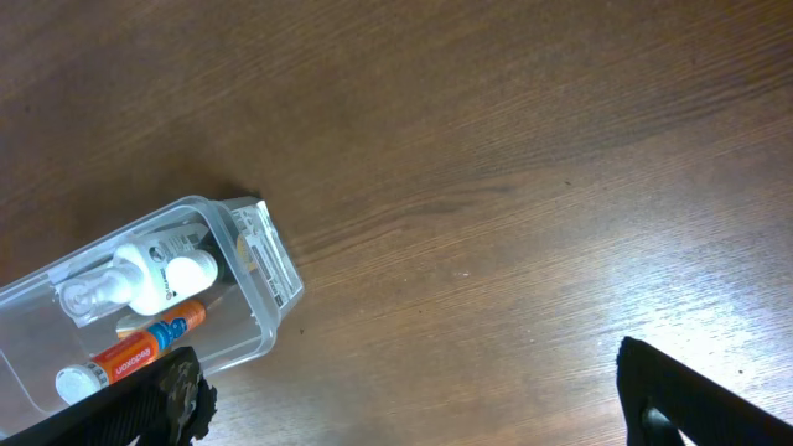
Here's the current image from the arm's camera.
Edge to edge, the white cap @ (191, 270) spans 0.04 m.
